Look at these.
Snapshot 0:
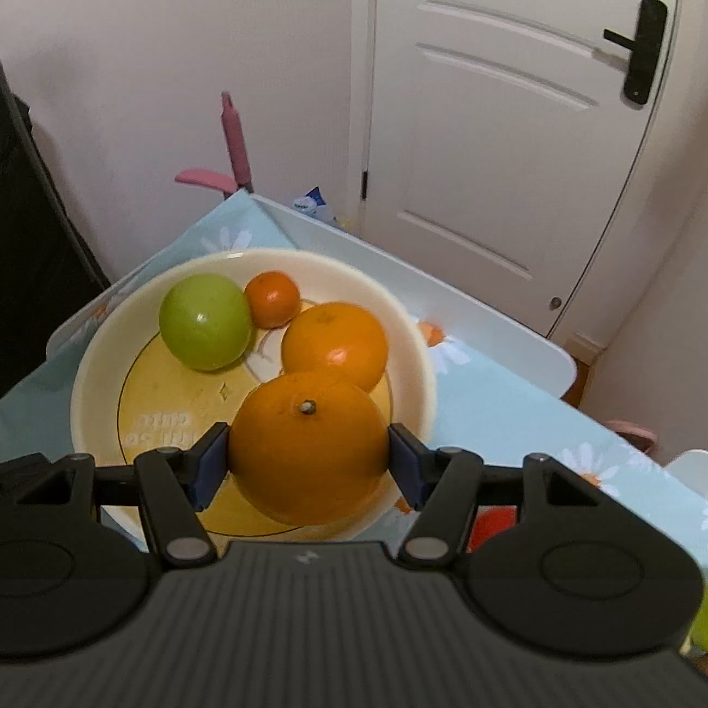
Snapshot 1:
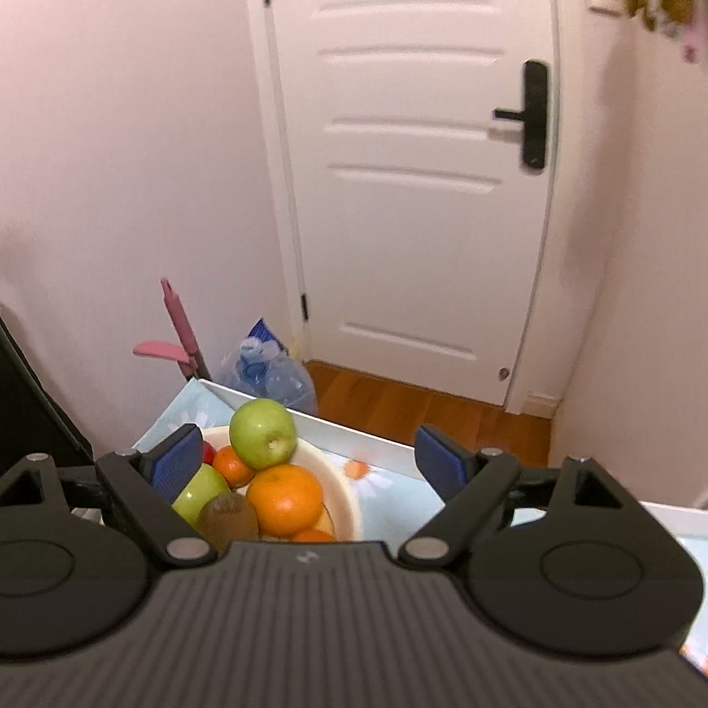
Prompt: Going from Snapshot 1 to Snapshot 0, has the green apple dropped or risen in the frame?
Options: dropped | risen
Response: risen

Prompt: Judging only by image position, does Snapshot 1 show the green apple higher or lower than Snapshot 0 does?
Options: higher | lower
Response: lower

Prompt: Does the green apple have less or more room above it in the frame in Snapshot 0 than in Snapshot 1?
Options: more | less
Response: less

